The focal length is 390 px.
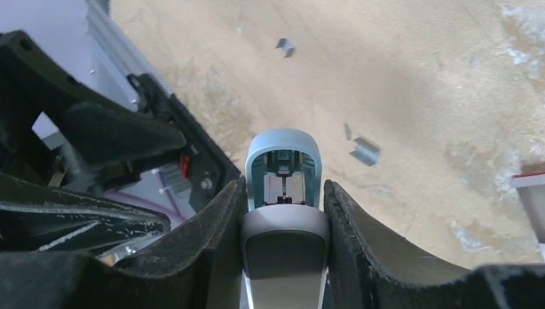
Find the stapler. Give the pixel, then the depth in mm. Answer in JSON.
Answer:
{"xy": [286, 221], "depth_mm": 115}

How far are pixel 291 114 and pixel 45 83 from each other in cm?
18.6

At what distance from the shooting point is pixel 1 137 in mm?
221

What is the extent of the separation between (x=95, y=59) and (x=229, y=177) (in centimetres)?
38.5

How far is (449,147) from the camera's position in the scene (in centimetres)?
23.7

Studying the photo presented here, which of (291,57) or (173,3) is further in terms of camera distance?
(173,3)

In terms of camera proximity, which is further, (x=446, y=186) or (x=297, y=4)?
(x=297, y=4)

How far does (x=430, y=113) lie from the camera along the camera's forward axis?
24.0 centimetres

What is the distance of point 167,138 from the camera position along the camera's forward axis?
268mm

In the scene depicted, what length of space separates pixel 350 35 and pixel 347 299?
0.692ft

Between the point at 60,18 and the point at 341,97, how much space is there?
1.722ft

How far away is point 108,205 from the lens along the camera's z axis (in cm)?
20.7

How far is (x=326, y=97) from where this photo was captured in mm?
303

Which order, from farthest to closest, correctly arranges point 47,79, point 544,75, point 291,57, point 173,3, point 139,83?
1. point 139,83
2. point 173,3
3. point 291,57
4. point 47,79
5. point 544,75

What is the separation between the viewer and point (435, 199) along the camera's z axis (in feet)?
0.841

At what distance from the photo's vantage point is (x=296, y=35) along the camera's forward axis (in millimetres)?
307

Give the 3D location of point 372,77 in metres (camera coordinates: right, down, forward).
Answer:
(0.070, -0.054, 0.265)

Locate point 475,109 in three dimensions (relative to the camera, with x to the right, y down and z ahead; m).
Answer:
(0.118, -0.026, 0.218)
